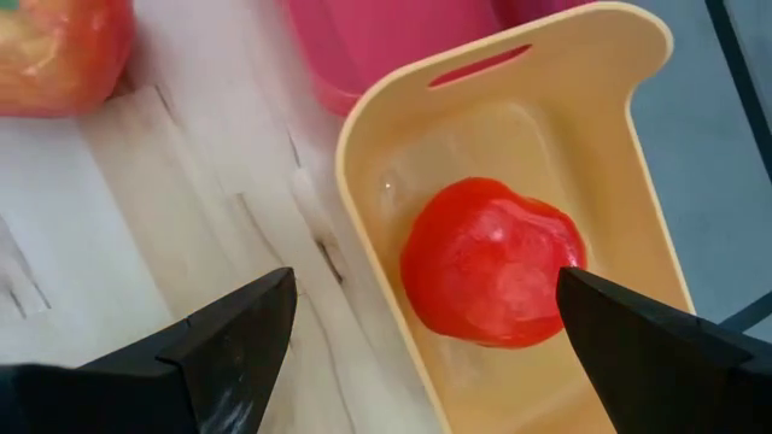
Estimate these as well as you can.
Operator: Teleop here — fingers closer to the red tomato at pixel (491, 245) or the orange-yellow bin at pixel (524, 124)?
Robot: The red tomato.
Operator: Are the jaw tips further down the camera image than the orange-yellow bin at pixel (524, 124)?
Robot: Yes.
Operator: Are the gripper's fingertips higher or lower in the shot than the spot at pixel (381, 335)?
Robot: Higher.
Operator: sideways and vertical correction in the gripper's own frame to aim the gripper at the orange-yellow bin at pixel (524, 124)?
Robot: Right by 6.4 cm, then up by 2.9 cm.
